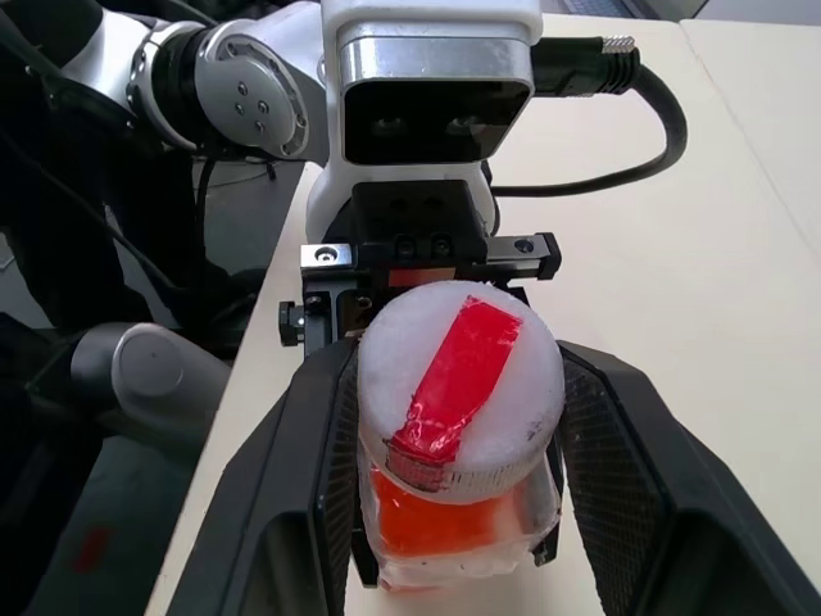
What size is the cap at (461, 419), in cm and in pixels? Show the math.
Physical size ≈ 3.9 cm
Edges: (461, 281), (461, 502)
Size in pixels = 502 − 281 = 221 px
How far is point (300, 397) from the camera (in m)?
0.074
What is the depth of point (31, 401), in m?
0.352
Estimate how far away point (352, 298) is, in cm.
12.9
